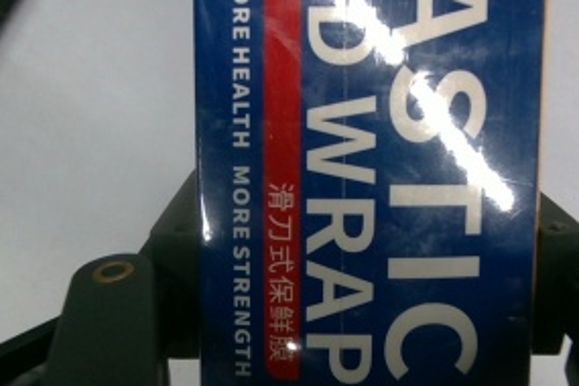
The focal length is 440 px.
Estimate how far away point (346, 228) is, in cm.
6.5
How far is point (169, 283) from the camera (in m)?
0.072
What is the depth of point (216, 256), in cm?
6.7
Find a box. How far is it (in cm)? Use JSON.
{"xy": [372, 167], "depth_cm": 6.5}
